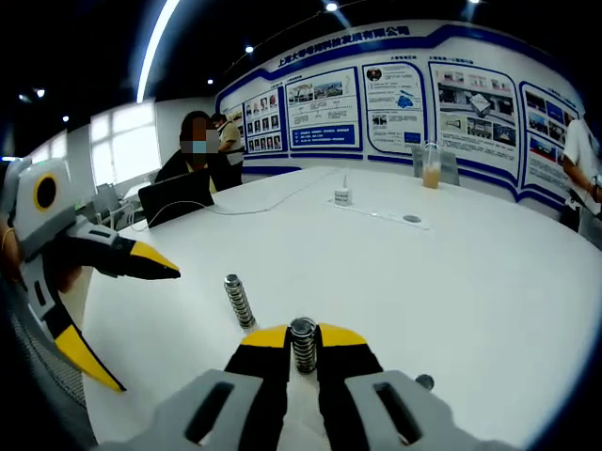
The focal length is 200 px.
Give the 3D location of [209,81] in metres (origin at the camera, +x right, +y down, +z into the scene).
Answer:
(-1.984, -3.159, 2.874)

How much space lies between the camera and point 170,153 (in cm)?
351.5

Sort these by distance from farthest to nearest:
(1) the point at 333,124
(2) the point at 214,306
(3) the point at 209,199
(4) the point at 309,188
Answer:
(1) the point at 333,124, (4) the point at 309,188, (3) the point at 209,199, (2) the point at 214,306

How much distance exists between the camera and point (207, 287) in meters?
0.225

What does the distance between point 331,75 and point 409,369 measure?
271.4 cm

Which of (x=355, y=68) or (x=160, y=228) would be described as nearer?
(x=160, y=228)

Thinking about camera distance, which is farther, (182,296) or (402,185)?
(402,185)

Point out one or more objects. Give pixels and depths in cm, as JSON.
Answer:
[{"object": "coil", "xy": [238, 300], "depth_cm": 15.7}, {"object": "laptop", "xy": [179, 194], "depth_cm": 49.5}, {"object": "small bottle", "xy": [341, 194], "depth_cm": 45.5}, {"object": "drink cup", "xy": [432, 164], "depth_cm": 59.8}]

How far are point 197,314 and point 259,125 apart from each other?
3564 millimetres

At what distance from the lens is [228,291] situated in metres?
0.152

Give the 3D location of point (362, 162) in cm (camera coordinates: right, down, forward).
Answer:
(69.3, -83.7, 218.3)

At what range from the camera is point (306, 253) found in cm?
29.2

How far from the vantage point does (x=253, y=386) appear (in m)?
0.049

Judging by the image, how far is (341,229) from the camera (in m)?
0.356

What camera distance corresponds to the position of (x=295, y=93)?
7.633 feet

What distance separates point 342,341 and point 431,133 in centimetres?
213.4

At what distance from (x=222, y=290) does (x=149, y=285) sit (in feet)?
0.443

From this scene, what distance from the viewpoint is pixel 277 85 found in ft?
8.070
